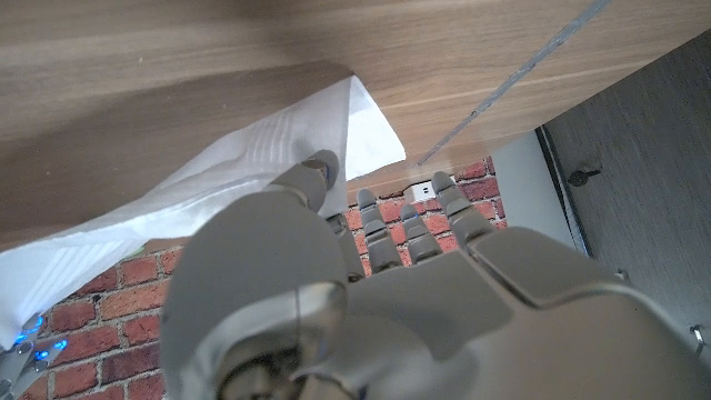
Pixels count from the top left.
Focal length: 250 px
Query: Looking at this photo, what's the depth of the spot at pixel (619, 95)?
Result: 120 cm
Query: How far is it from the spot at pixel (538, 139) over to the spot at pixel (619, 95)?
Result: 46 cm
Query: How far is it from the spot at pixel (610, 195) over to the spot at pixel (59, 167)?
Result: 195 cm
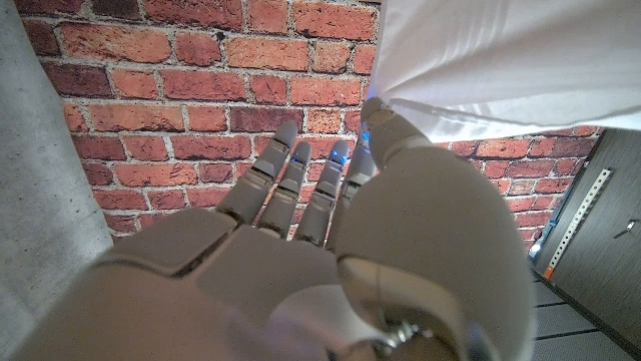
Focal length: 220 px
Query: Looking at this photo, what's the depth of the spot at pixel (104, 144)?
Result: 53 cm
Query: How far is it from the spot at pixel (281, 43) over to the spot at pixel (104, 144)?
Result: 48 cm
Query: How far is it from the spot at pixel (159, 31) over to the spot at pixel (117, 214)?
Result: 46 cm
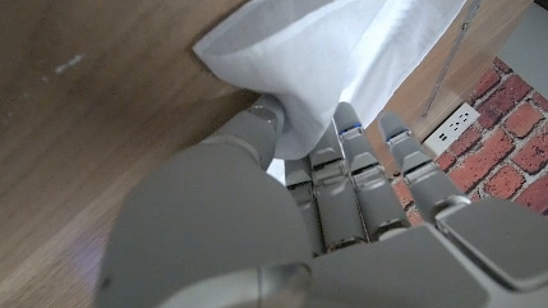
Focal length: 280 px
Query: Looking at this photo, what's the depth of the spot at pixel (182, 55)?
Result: 8 cm
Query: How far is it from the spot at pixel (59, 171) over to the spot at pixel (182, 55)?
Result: 4 cm
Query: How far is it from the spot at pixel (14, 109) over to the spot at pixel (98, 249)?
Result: 6 cm
